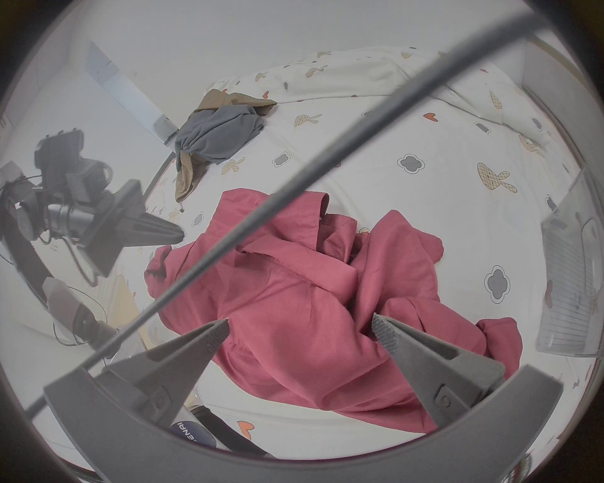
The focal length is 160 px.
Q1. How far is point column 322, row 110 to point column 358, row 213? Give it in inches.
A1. 15

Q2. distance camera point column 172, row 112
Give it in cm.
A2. 123

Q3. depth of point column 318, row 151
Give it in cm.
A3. 32

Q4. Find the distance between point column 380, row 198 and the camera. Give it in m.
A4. 0.23

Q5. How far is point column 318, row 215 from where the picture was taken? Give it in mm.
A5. 195

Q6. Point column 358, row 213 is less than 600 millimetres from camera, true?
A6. Yes

